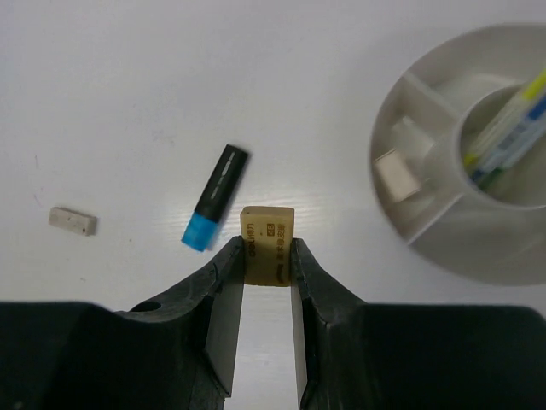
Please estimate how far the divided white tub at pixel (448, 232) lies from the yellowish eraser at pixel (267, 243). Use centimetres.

17.3 cm

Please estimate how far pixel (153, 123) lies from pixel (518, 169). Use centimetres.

32.1 cm

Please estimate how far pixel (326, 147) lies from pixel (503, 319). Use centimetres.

27.7 cm

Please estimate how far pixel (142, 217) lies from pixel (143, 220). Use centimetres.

0.4 cm

